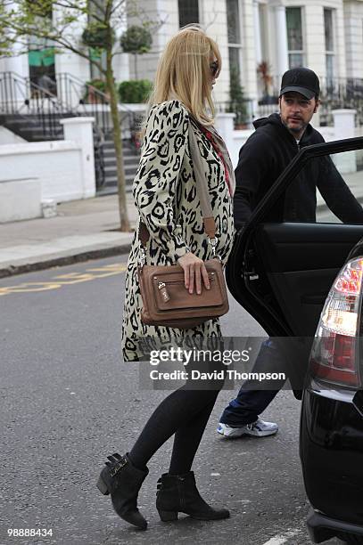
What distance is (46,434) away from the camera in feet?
17.1

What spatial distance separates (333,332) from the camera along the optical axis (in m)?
3.09

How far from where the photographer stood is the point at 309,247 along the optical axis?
12.8 feet

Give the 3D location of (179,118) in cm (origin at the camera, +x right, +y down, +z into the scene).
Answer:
(-1, -56, 364)

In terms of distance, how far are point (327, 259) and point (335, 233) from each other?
0.11 meters

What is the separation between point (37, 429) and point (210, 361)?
1866 mm

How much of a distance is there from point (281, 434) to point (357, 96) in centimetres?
3117

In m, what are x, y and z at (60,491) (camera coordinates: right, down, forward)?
(-0.53, 0.95, 4.34)

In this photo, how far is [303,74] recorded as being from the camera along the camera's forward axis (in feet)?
15.0

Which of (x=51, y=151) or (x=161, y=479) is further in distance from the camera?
(x=51, y=151)

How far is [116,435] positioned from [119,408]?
52 centimetres

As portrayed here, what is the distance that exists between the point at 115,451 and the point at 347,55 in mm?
36240

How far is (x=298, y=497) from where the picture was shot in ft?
13.6

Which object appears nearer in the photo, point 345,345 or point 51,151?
point 345,345

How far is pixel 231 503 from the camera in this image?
4105 mm

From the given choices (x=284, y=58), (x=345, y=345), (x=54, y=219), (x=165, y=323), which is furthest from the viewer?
(x=284, y=58)

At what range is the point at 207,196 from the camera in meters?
3.70

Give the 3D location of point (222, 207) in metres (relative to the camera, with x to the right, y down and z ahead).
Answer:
(0.15, -0.24, 3.77)

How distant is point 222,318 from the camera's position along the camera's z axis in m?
8.09

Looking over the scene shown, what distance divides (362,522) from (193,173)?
1452 mm

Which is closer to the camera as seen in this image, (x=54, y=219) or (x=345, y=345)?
(x=345, y=345)

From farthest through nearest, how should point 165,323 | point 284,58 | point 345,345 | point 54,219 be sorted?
point 284,58
point 54,219
point 165,323
point 345,345

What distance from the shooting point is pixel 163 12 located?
28.7 meters
